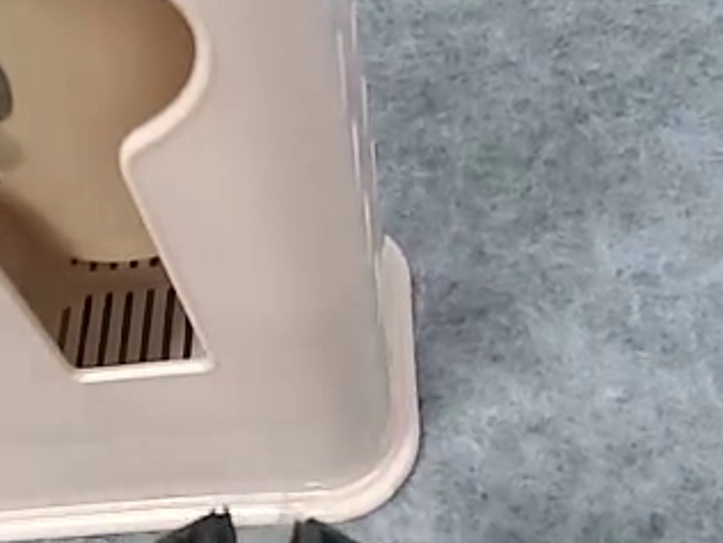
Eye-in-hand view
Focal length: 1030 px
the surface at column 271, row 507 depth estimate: 190 mm
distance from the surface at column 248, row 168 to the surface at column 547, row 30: 153 mm
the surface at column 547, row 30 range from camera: 260 mm
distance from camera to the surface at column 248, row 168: 127 mm
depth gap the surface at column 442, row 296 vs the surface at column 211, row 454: 35 mm
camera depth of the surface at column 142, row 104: 129 mm
